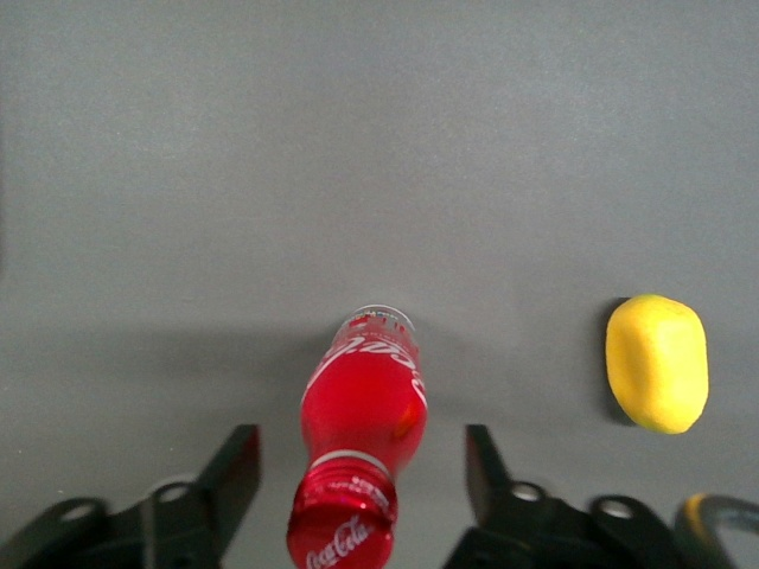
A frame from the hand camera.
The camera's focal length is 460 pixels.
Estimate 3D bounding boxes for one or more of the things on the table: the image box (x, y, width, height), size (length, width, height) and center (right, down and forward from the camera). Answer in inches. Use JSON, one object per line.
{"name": "yellow lemon", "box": [606, 294, 102, 140], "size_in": [3.0, 1.7, 1.6], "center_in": [6.3, 1.8, 10.5]}

